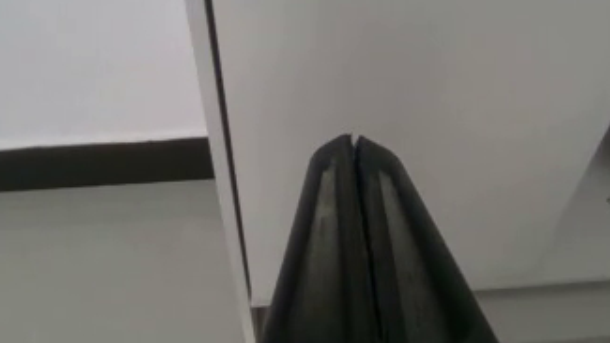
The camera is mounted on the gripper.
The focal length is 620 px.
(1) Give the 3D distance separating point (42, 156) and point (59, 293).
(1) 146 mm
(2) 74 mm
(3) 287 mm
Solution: 1
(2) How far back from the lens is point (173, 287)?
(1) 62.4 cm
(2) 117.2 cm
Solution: 1
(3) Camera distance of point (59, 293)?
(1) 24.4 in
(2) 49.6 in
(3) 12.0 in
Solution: 1
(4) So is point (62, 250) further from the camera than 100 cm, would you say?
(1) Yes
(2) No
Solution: 2
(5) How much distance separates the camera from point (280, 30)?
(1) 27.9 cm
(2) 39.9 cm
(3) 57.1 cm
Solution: 1
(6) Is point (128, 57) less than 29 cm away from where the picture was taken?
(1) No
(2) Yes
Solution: 1
